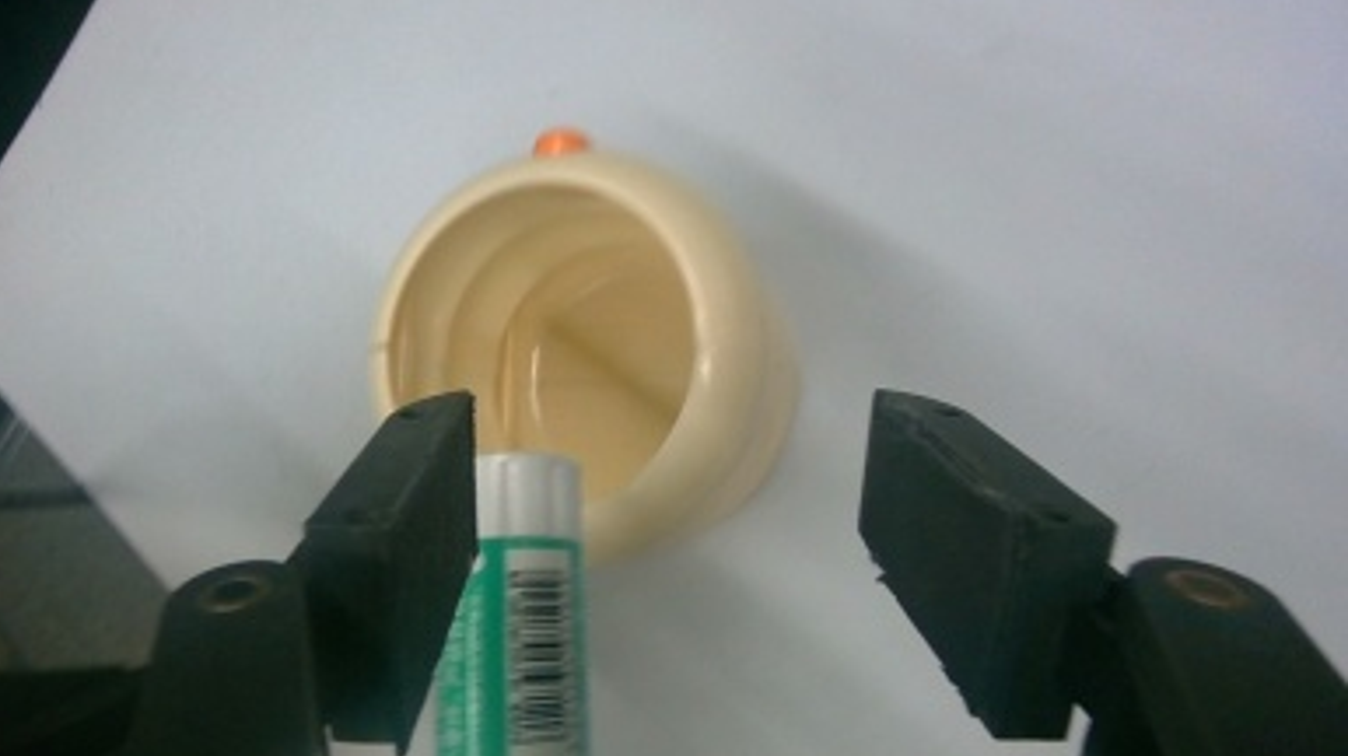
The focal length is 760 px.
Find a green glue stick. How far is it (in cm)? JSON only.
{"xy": [509, 673], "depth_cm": 13.3}
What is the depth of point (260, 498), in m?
0.315
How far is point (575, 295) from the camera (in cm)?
26.9
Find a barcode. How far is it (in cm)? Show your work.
Pixel: (540, 603)
Edges: (509, 661), (575, 661)
Apparent span = 575 - 509 = 66 px
Actual span ≈ 1.2 cm
Distance = focal length · actual span / apparent span = 760 · 1.2 / 66 = 13.8 cm
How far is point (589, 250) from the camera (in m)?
0.247
